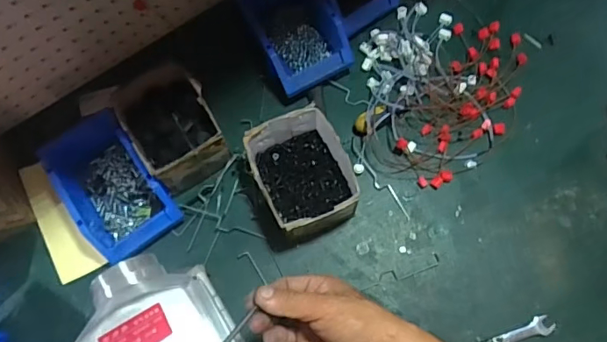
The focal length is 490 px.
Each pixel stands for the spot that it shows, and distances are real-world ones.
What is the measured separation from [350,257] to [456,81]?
0.310 m

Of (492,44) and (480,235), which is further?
(492,44)

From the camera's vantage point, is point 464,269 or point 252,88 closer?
point 464,269

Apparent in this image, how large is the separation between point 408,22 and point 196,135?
14.92 inches

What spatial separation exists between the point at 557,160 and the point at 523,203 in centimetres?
8.2

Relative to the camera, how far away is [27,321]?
0.672 meters

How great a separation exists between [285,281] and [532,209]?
1.342 feet

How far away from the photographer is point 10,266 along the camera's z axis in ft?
2.261

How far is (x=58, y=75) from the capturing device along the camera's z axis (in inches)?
28.39

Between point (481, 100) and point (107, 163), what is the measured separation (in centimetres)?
56.2

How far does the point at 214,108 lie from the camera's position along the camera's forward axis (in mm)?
738

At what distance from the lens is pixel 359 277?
0.670 metres

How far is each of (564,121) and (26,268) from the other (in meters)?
0.802

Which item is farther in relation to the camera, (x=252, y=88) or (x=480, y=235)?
(x=252, y=88)

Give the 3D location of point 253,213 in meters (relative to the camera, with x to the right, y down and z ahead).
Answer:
(-0.072, 0.061, 0.699)

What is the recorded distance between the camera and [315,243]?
68.7 cm

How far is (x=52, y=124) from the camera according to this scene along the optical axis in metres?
0.760

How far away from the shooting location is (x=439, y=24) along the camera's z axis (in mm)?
778

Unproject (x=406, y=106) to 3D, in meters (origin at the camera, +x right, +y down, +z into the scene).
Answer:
(0.151, -0.094, 0.716)

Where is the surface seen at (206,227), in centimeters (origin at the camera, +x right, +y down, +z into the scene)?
(-13.7, 8.0, 69.5)

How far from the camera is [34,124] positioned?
2.464 ft
